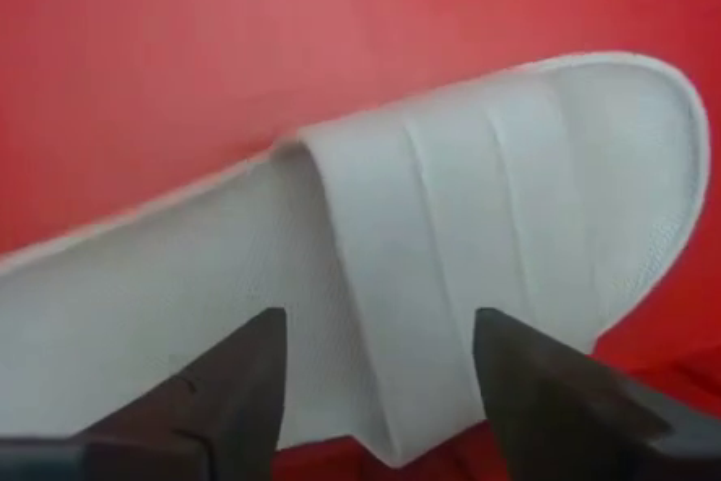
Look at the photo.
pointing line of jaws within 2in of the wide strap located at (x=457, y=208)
Yes
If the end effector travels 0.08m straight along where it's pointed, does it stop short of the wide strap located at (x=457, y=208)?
No
